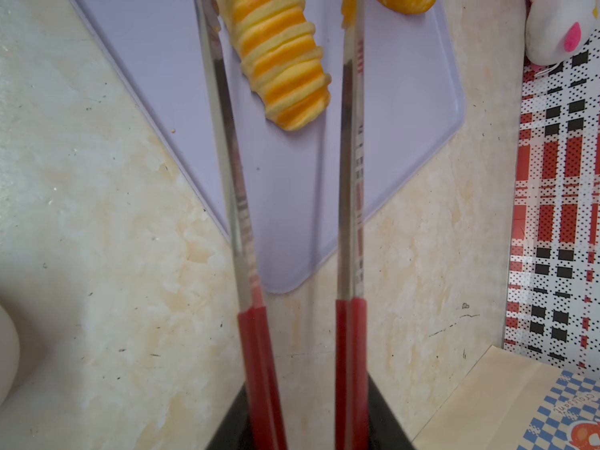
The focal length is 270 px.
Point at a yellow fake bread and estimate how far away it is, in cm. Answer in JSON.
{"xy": [270, 29], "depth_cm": 19.2}
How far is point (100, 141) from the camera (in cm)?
17.5
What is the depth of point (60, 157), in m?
0.166
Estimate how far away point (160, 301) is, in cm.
19.9
